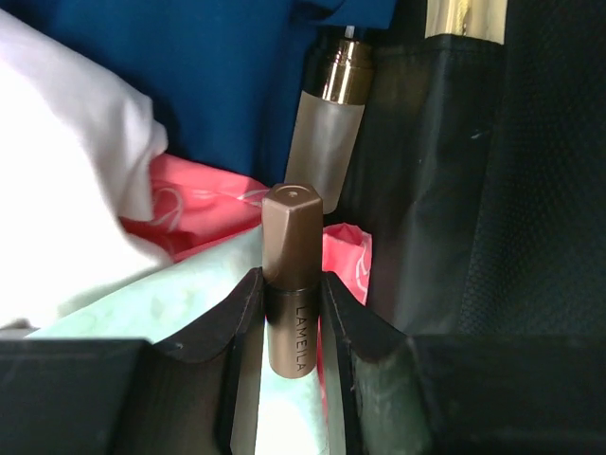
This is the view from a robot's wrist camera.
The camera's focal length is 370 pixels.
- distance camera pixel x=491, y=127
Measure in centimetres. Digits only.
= 17.2
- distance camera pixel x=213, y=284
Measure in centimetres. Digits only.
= 17.7
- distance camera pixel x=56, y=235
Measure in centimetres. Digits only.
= 14.6
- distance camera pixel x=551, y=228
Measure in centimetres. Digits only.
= 15.4
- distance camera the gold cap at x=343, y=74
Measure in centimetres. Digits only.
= 19.1
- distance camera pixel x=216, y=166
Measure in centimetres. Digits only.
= 19.3
